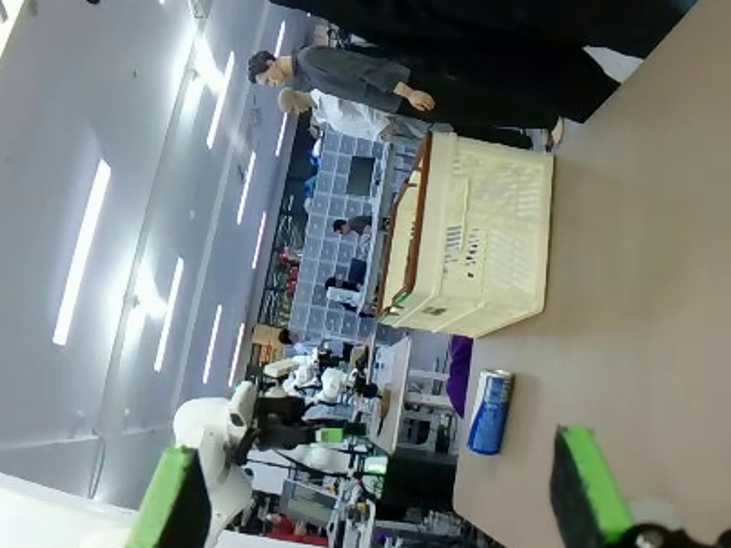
Quick one: depth of the surface at (231, 356)? Reply in plain English.
5.63 meters from the camera.
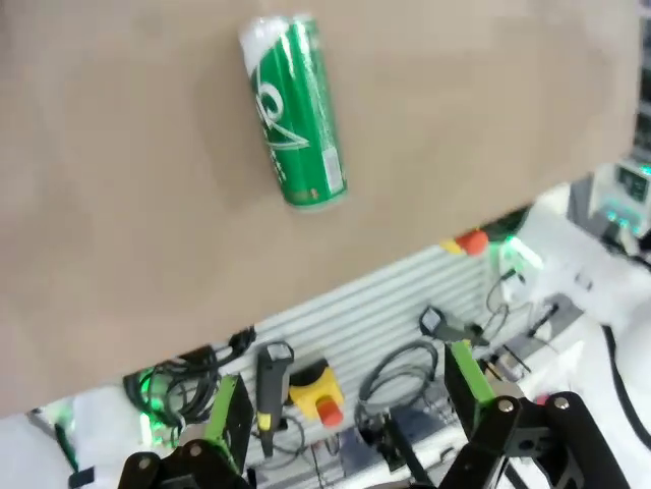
Quick one: depth of the surface at (130, 357)? Reply in plain English.
0.31 meters from the camera.
